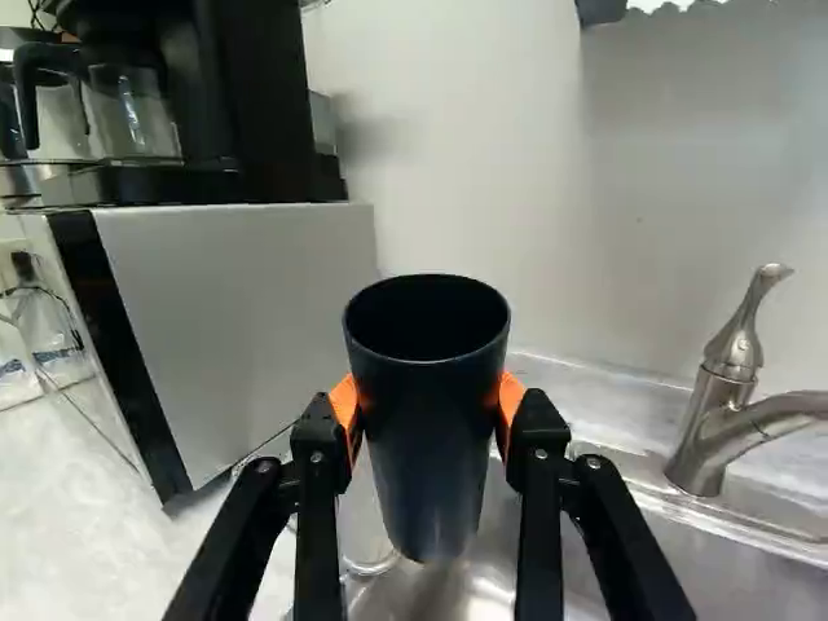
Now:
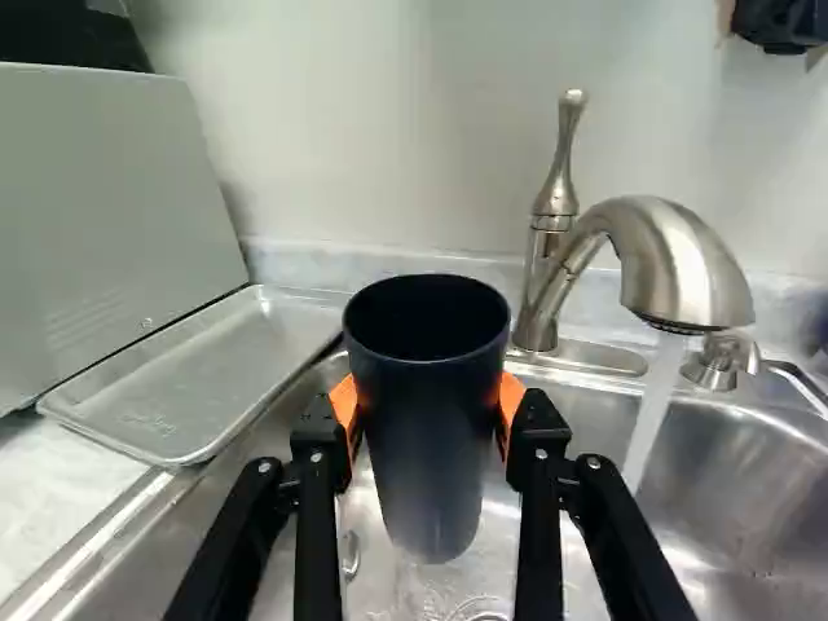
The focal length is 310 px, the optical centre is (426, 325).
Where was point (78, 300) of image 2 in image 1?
[276, 384]
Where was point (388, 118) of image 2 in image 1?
[539, 240]
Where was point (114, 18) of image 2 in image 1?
[330, 159]
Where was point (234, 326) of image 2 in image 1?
hidden
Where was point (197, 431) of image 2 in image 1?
[365, 528]
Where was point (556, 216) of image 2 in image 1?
[737, 366]
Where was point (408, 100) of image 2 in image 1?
[562, 228]
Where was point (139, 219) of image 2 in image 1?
[325, 316]
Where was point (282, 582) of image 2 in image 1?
out of view
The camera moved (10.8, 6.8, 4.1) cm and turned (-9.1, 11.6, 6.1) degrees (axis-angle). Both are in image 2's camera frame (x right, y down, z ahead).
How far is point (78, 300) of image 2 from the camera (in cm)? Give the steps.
In image 1: (276, 384)
Lens distortion: too large to triangulate
Estimated depth ≈ 32.6 cm
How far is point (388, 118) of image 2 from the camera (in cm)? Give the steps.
In image 1: (539, 240)
Lens distortion: small
Corrected for the turn = (539, 240) rotated by (9.1, -11.6, -6.1) degrees = (464, 181)
Parallax in x = 464 − 388 = 76 px
Pixels from centre = 464 − 426 = 38 px
Depth = (focal length × move right − pixels from centre × move ahead) ÷ parallax = (310 × 10.8 − 38 × 4.1) ÷ 76 = (3348 − 155.8) ÷ 76 = 3192.2 ÷ 76 = 42.0 cm
